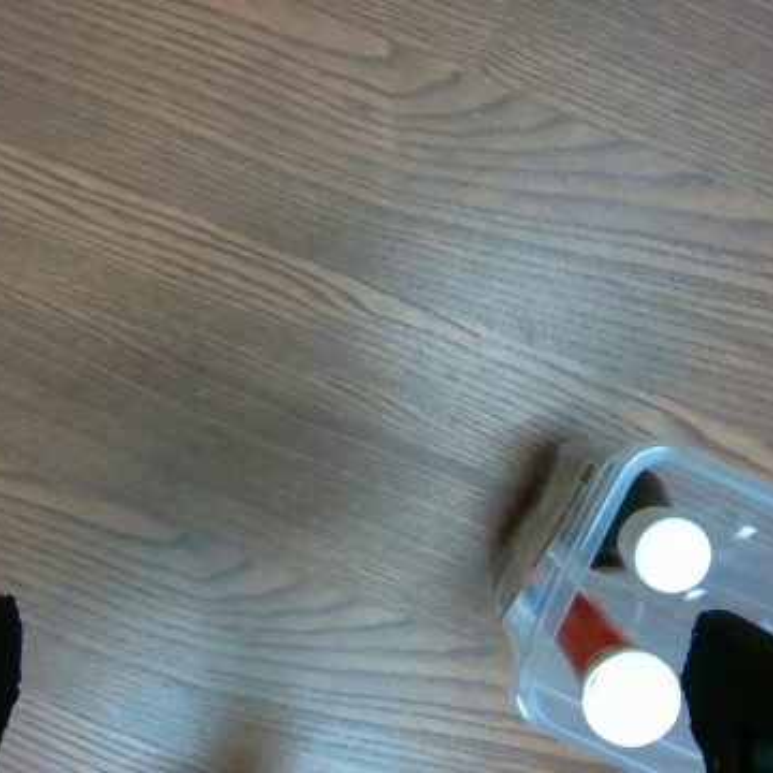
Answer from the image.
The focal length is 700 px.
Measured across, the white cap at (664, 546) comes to 3.3 cm.
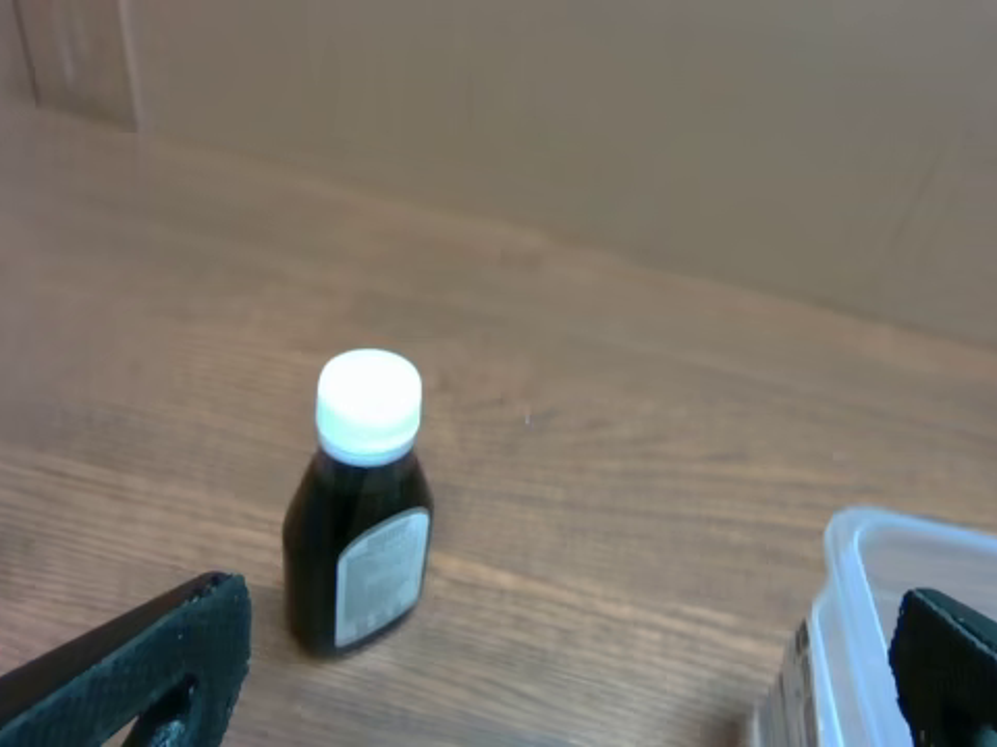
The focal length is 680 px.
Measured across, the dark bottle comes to 4.3 cm.
